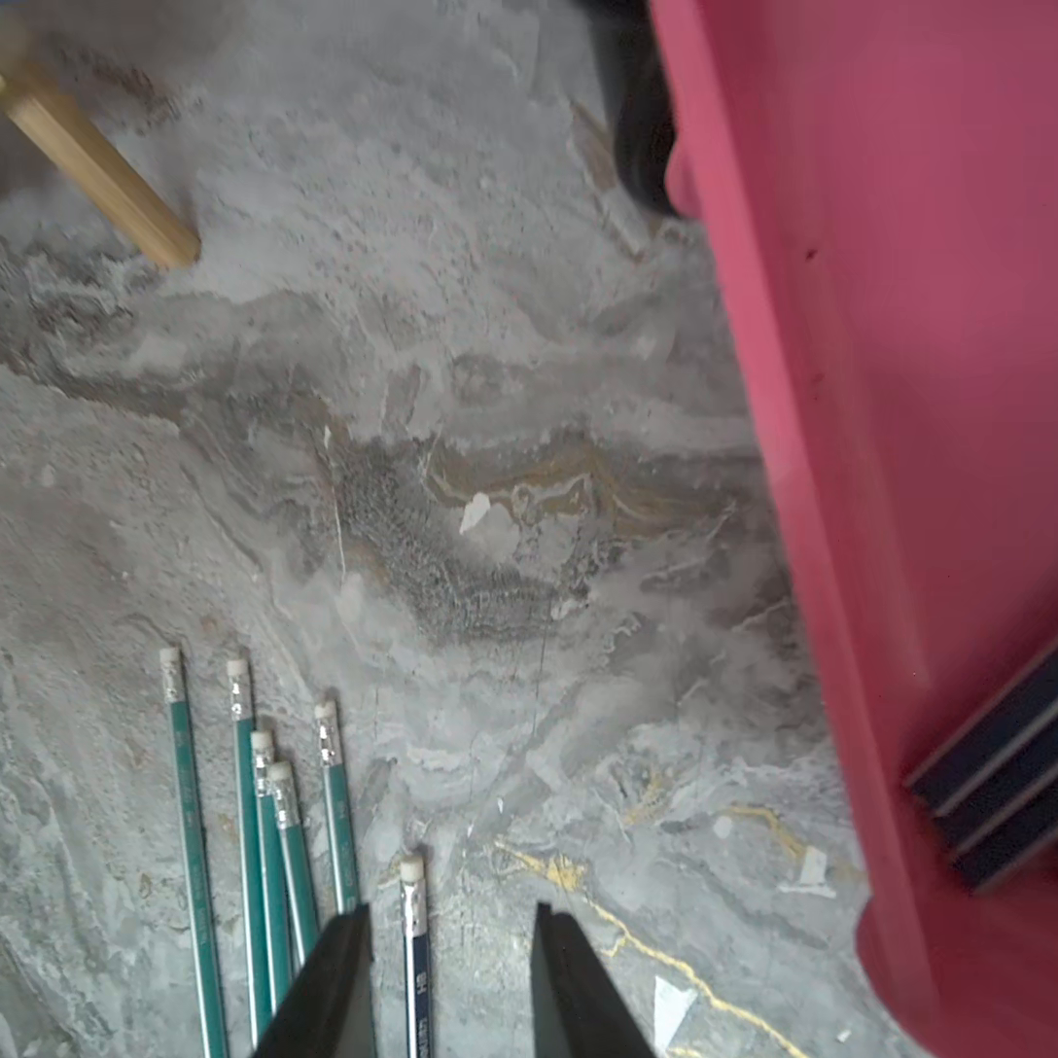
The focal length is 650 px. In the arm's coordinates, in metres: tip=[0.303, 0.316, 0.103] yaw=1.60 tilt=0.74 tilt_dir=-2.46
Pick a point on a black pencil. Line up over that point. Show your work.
Black pencil: at (417, 997)
Going straight down, the gripper lands at: (626, 812)
Gap right in the picture: about -0.064 m
Gap up in the picture: about -0.057 m
Picture right, in the arm's axes = (cos(yaw), sin(yaw)) = (cos(1.60), sin(1.60)) = (-0.029, 1.000)
Picture up, in the arm's axes = (-sin(yaw), cos(yaw)) = (-1.000, -0.029)
Move = gap right * picture right + gap up * picture up = -0.064 * (-0.029, 1.000) + (-0.057) * (-1.000, -0.029) = (0.059, -0.062) m
Goal = tip + move = (0.303, 0.316) + (0.059, -0.062) = (0.362, 0.254) m
Length of the move = sqrt(0.059^2 + (-0.062)^2) = 0.086 m
Lined up before moving (within 0.02 m)? 0.086 >= 0.02, so no
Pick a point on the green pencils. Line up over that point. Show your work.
Green pencils: at (270, 868)
Going straight down, the gripper lands at: (626, 812)
Gap right in the picture: about -0.119 m
Gap up in the picture: about -0.030 m
Picture right, in the arm's axes = (cos(yaw), sin(yaw)) = (cos(1.60), sin(1.60)) = (-0.029, 1.000)
Picture up, in the arm's axes = (-sin(yaw), cos(yaw)) = (-1.000, -0.029)
Move = gap right * picture right + gap up * picture up = -0.119 * (-0.029, 1.000) + (-0.030) * (-1.000, -0.029) = (0.033, -0.118) m
Goal = tip + move = (0.303, 0.316) + (0.033, -0.118) = (0.336, 0.198) m
Length of the move = sqrt(0.033^2 + (-0.118)^2) = 0.123 m
Lined up before moving (within 0.02 m)? 0.123 >= 0.02, so no
